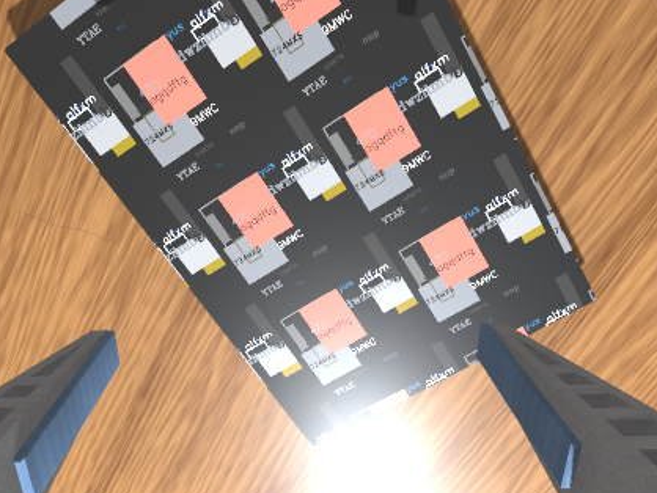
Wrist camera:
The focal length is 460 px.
Of the spot at pixel x=645, y=151 and the spot at pixel x=175, y=55, the lower depth value goes to the spot at pixel x=175, y=55.
Of the spot at pixel x=183, y=405 and the spot at pixel x=187, y=107, the lower depth value goes to the spot at pixel x=187, y=107.
Of the spot at pixel x=379, y=391 and the spot at pixel x=387, y=132, the lower depth value goes to the spot at pixel x=387, y=132.
Of the spot at pixel x=242, y=369 and the book at x=310, y=159, the lower depth value goes to the book at x=310, y=159.
From the book at x=310, y=159 to the spot at pixel x=183, y=405 it is 132 millimeters.
